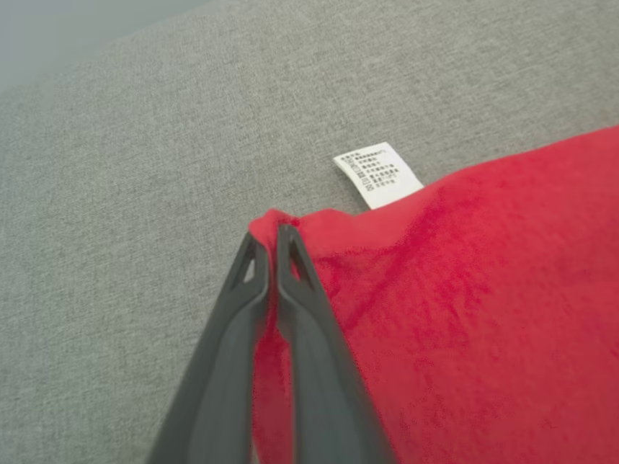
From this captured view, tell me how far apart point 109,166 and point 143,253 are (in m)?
0.061

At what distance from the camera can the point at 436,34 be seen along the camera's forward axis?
0.587ft

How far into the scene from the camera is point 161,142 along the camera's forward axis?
0.177 meters

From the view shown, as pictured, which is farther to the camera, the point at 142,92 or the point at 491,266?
the point at 142,92

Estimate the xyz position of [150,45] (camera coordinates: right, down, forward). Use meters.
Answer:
(-0.109, -0.130, 0.223)

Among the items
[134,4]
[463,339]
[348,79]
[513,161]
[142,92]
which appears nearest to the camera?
[463,339]

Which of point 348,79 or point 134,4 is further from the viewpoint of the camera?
point 134,4

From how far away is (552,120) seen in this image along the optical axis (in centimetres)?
15.0

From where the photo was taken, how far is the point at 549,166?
5.61 inches

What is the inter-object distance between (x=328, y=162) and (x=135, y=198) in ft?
0.315

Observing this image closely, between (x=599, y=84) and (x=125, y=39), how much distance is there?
0.915 ft

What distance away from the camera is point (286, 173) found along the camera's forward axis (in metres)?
0.157

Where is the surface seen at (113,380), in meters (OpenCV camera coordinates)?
(-0.078, 0.060, 0.132)

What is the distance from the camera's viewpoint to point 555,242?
5.20 inches

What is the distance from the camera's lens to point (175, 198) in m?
0.161

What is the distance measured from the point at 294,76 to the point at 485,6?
0.103 m

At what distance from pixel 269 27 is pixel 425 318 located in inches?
7.23

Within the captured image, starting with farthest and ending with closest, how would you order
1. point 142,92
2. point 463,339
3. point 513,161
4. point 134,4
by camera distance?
1. point 134,4
2. point 142,92
3. point 513,161
4. point 463,339

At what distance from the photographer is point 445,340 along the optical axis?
123 millimetres

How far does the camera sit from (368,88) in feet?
0.559

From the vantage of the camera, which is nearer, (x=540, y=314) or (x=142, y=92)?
(x=540, y=314)

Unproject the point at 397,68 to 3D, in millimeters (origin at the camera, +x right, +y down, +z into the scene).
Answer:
(42, -79, 173)

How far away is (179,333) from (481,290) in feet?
0.367
